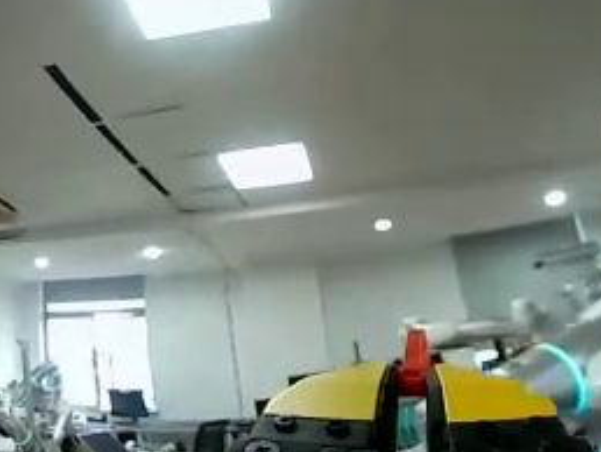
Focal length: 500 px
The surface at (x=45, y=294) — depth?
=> Roughly 6.053 meters.
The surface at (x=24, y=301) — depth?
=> Roughly 5.959 meters.
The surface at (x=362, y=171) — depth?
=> Roughly 3.800 meters.
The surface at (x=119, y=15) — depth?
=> Roughly 1.937 meters.
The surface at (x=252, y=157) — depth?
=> Roughly 3.298 meters.
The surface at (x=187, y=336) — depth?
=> Roughly 5.613 meters.
